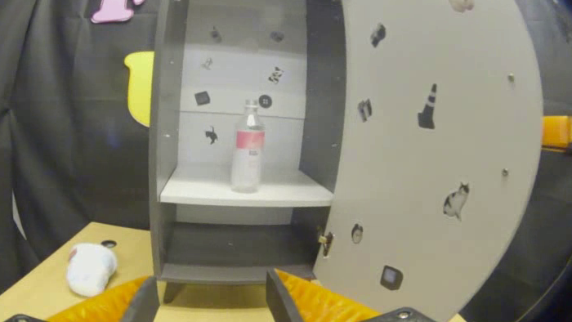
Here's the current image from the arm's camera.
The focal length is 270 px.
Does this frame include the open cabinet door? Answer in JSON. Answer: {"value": true}
